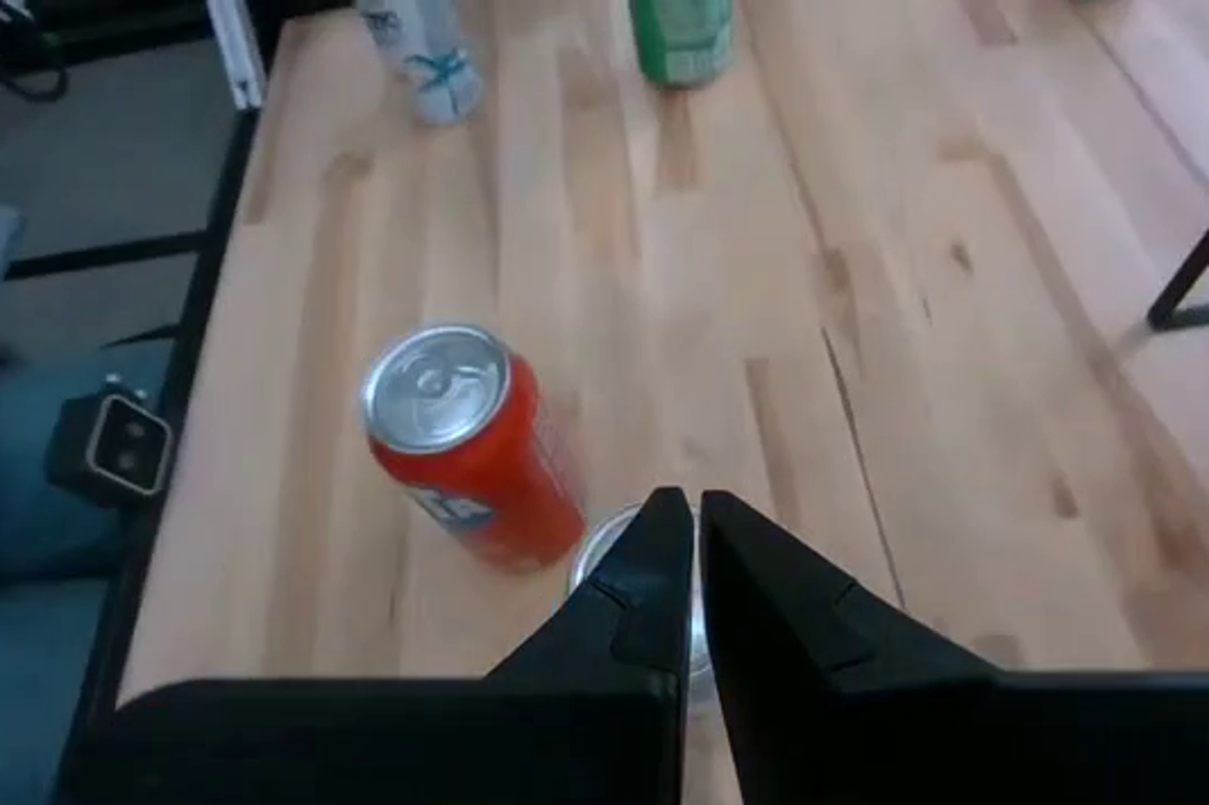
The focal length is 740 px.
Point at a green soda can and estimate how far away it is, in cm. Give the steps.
Pixel: (695, 60)
Edges: (636, 43), (731, 43)
Span in the image = 731 - 636 = 95 px
Real span ≈ 6.2 cm
Depth = focal length · real span / span in the image = 740 · 6.2 / 95 = 48.3 cm
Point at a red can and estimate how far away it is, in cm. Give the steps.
Pixel: (468, 445)
Edges: (422, 506), (539, 389)
Span in the image = √((539 - 422)² + (506 - 389)²) = 165 px
Real span ≈ 6.0 cm
Depth = focal length · real span / span in the image = 740 · 6.0 / 165 = 26.9 cm
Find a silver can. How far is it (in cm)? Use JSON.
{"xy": [452, 75], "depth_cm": 49.3}
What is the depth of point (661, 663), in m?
0.061
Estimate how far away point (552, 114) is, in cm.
51.1
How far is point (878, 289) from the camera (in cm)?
39.8
